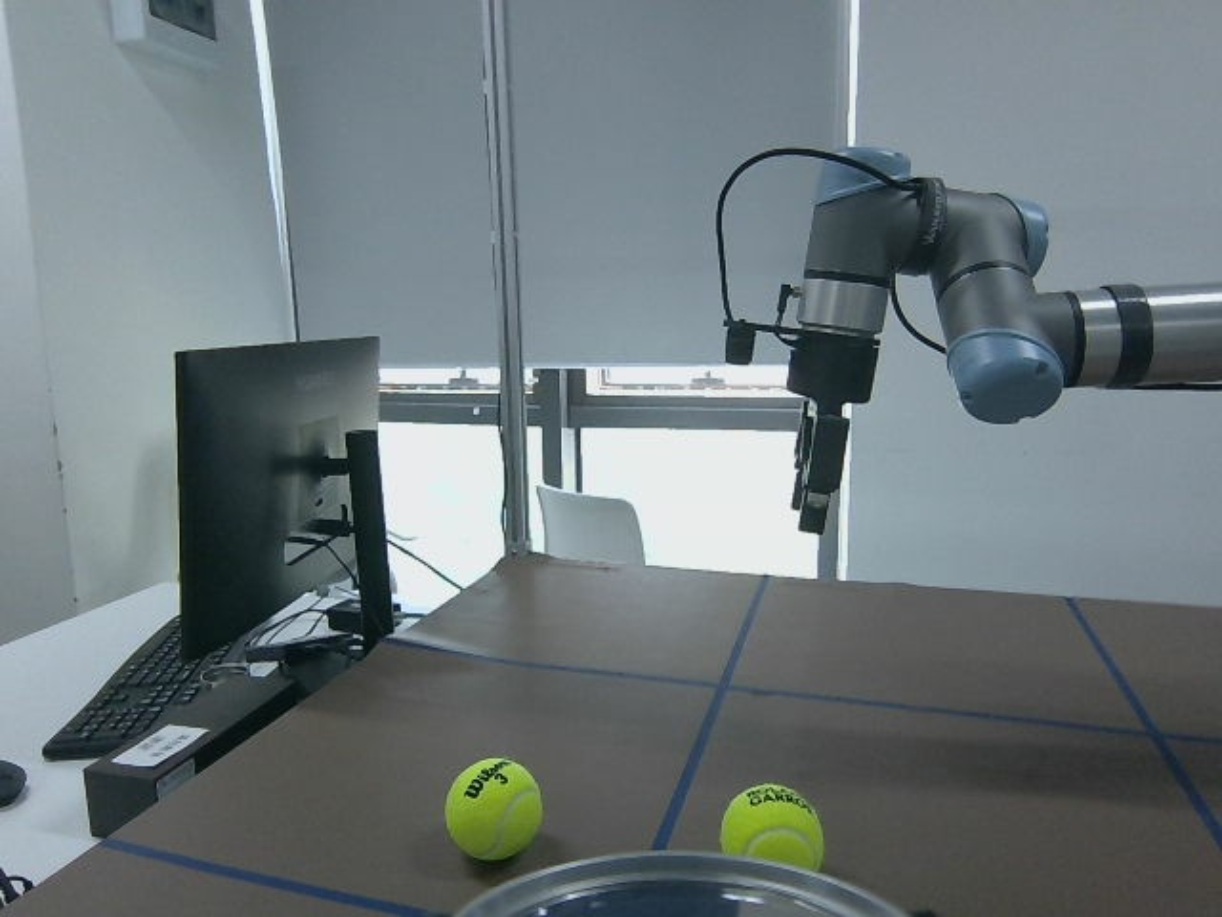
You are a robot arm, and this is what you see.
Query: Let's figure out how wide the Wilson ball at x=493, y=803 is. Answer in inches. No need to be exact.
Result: The Wilson ball at x=493, y=803: about 3 in.
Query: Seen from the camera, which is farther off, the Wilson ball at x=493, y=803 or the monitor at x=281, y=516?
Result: It would be the monitor.
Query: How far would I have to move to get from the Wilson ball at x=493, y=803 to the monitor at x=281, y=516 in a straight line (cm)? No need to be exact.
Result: They're about 55 cm apart.
